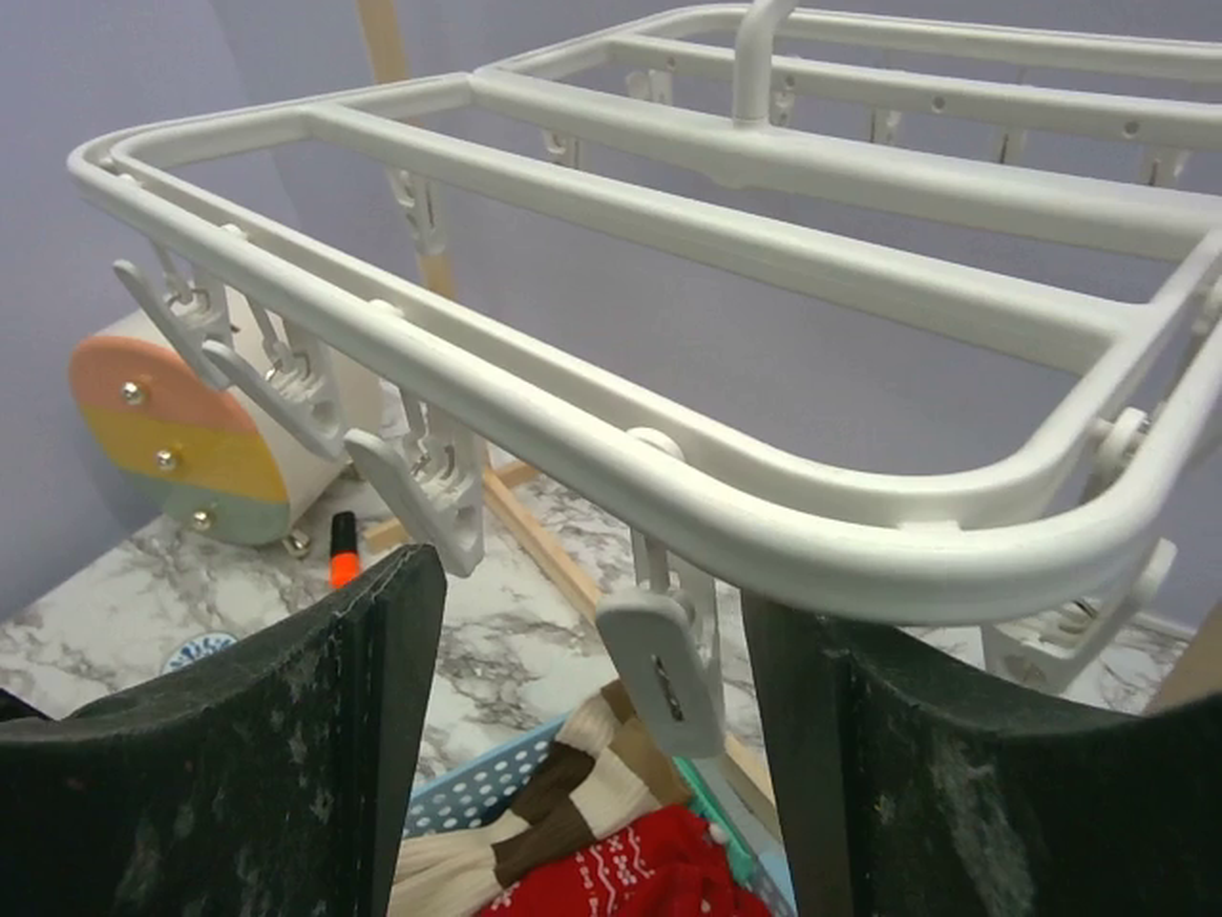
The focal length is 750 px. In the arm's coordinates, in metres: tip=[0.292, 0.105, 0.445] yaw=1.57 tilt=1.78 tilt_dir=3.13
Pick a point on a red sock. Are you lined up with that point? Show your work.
Red sock: pixel (659, 868)
Spot straight below the gripper: (587, 562)
Error right in the picture: about 0.007 m
Error up in the picture: about 0.104 m, ignoring height (the point only appears below the landing spot because of the viewpoint)
Picture right, in the arm's axes = (cos(yaw), sin(yaw)) = (cos(1.57), sin(1.57)) = (0.001, 1.000)
Picture up, in the arm's axes = (-sin(yaw), cos(yaw)) = (-1.000, 0.001)
Move = error right * picture right + error up * picture up = 0.007 * (0.001, 1.000) + 0.104 * (-1.000, 0.001) = (-0.104, 0.007) m
Target = tip + move = (0.292, 0.105) + (-0.104, 0.007) = (0.188, 0.112) m
Distance to move = sqrt((-0.104)^2 + 0.007^2) = 0.104 m
Lined up (within 0.02 m)? 0.104 >= 0.02, so no
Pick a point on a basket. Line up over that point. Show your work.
Basket: pixel (468, 797)
Spot straight below the gripper: (587, 562)
Error right in the picture: about -0.120 m
Error up in the picture: about 0.155 m, ignoring height (the point only appears below the landing spot because of the viewpoint)
Picture right, in the arm's axes = (cos(yaw), sin(yaw)) = (cos(1.57), sin(1.57)) = (0.001, 1.000)
Picture up, in the arm's axes = (-sin(yaw), cos(yaw)) = (-1.000, 0.001)
Move = error right * picture right + error up * picture up = -0.120 * (0.001, 1.000) + 0.155 * (-1.000, 0.001) = (-0.155, -0.120) m
Target = tip + move = (0.292, 0.105) + (-0.155, -0.120) = (0.137, -0.015) m
Distance to move = sqrt((-0.155)^2 + (-0.120)^2) = 0.196 m
Lined up already (within 0.02 m)? 0.196 >= 0.02, so no
